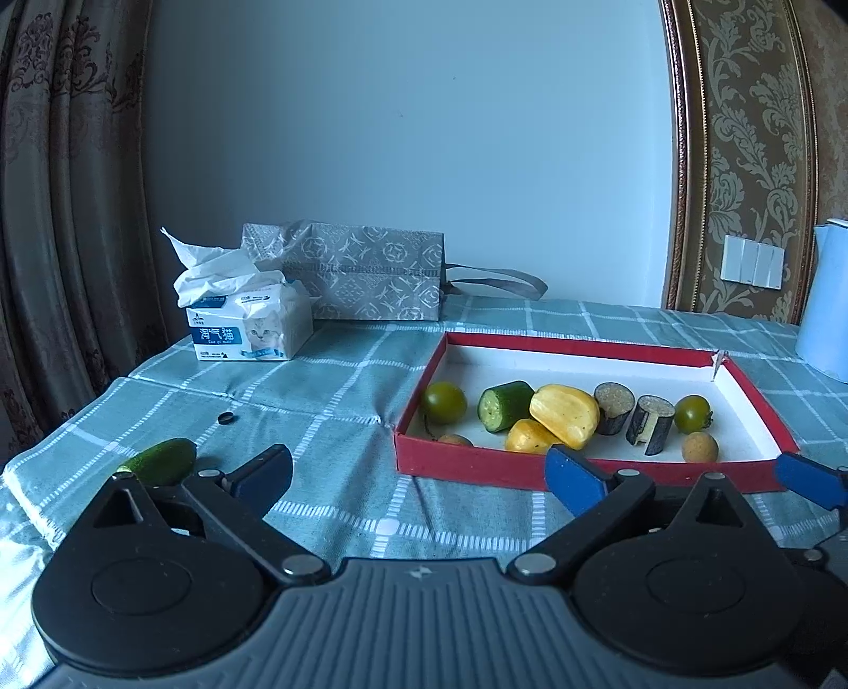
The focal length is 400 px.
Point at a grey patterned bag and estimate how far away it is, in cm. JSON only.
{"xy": [363, 273], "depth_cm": 52.1}
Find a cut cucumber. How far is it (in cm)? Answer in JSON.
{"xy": [502, 405], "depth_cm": 29.3}
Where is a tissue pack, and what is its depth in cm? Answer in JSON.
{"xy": [263, 324], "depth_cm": 40.9}
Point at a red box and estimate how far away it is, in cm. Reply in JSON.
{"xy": [749, 431], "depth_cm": 26.8}
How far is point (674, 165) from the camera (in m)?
0.55
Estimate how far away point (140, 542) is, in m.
0.06
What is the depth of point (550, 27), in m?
0.55
